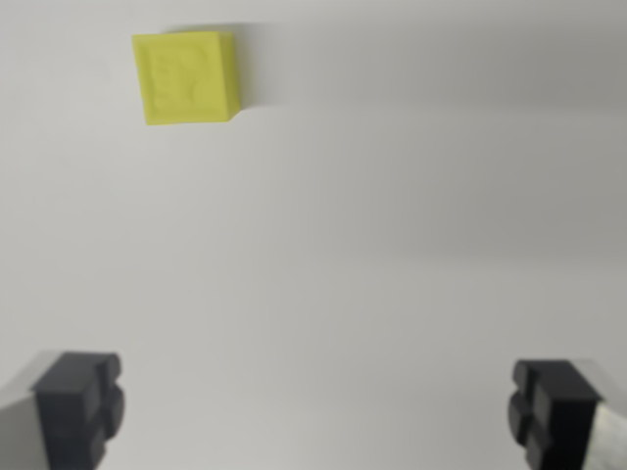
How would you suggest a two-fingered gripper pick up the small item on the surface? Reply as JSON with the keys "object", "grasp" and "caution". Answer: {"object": "yellow block", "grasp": "open the fingers around two opposite vertical sides, then close gently", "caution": "line the fingers up with the flat sides so it doesn't twist or slip"}
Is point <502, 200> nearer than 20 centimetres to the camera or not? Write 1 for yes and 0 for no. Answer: 0
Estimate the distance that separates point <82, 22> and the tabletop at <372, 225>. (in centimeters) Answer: 25.4 centimetres
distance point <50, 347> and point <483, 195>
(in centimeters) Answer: 38.4 centimetres
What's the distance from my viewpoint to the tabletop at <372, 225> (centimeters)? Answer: 39.3 centimetres
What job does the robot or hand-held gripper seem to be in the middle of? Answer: Probably approaching a block to pick it up
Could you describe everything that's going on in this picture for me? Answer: A single yellow block with a faint raised pattern on its face sits on a plain, pale grey surface, toward the upper left. Soft shadow bands stretch across the surface to the right of it. Two dark gripper fingertips poke in at the lower left and lower right corners, and the rest of the surface is empty.
